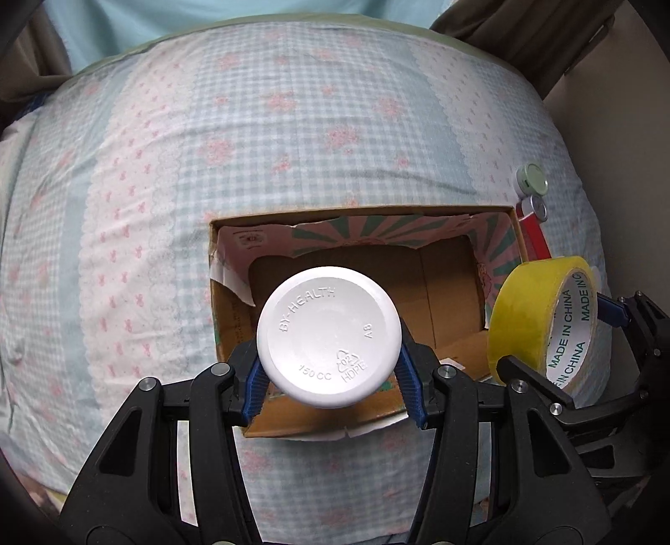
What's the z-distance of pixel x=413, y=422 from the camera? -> 26.9 cm
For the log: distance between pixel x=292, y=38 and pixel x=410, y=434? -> 68.1 cm
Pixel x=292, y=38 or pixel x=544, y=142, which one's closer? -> pixel x=292, y=38
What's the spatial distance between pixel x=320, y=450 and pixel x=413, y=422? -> 12.1 cm
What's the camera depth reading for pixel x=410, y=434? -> 26.4 cm
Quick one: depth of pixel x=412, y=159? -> 34.2 cm
